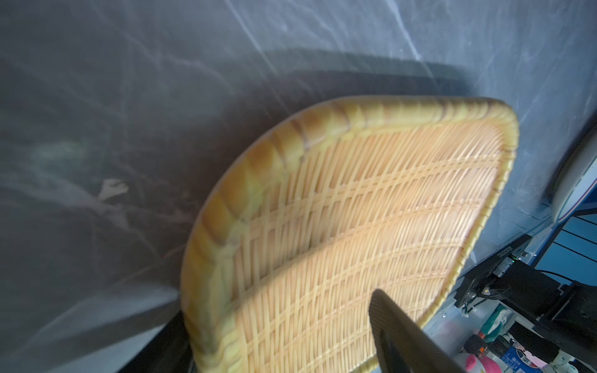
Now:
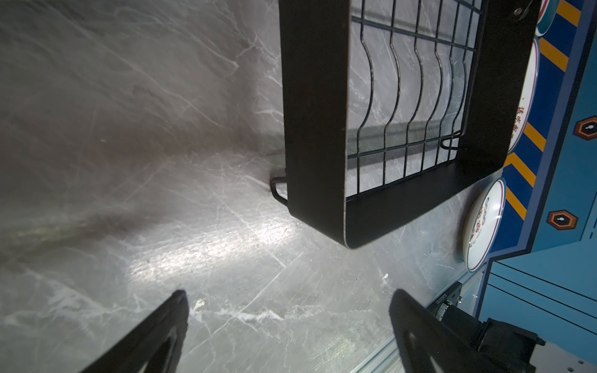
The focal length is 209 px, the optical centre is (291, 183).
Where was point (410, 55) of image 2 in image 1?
out of view
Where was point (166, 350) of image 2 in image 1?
on the gripper
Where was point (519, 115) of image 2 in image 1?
out of view
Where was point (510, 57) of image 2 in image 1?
out of view
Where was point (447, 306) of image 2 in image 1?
[512, 261]
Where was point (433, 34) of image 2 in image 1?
out of view
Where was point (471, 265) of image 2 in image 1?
[556, 213]
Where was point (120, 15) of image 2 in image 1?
out of view
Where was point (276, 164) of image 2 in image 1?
out of view
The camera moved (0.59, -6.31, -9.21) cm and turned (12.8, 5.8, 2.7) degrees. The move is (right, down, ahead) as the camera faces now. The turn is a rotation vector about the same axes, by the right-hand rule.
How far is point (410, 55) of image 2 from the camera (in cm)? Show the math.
Same point in image 1: out of view, so can't triangulate
Depth ≈ 21.7 cm
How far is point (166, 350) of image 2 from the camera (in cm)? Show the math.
Same point in image 1: it moves with the camera, so can't triangulate
Depth ≈ 8.0 cm
